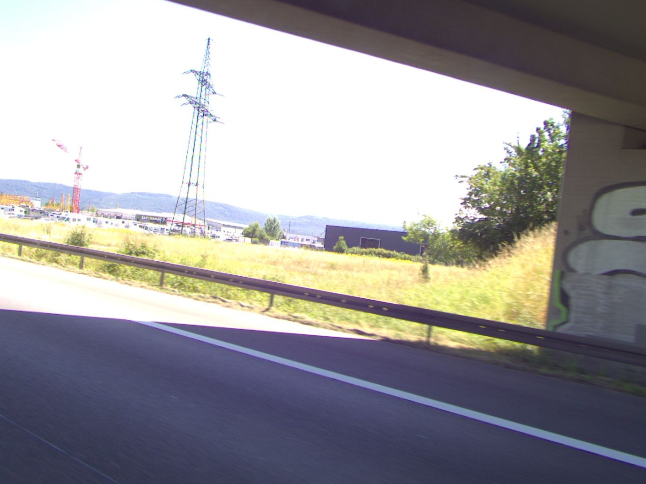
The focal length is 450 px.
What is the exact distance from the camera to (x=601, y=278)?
1089cm

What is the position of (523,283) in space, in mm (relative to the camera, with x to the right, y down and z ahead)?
(5686, 1160, 13303)

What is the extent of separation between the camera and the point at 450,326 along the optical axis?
30.2ft

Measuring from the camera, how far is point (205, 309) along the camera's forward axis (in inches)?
401

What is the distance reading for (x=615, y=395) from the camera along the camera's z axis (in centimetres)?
738

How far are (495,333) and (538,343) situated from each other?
0.74 metres

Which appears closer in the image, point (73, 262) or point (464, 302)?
point (464, 302)

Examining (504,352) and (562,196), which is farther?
(562,196)

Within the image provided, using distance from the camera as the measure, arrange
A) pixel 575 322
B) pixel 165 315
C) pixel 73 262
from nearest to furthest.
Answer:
pixel 165 315
pixel 575 322
pixel 73 262

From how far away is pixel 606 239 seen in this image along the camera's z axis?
10908mm

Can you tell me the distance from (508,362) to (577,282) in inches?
124

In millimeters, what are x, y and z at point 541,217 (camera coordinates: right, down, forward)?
(11497, -1215, 24777)

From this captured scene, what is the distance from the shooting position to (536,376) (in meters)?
7.99

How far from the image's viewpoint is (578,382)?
8.10m

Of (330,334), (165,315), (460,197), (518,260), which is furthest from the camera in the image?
(460,197)

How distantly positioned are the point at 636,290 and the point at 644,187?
2229 millimetres

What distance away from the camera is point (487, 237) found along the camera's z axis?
25790 millimetres

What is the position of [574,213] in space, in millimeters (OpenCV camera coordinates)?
(5987, -639, 11242)

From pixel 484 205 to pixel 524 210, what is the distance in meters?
2.89

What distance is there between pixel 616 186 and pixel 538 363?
4446 millimetres

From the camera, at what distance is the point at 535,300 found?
1286 centimetres

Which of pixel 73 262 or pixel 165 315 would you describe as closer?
pixel 165 315

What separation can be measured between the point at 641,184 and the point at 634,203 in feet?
1.43
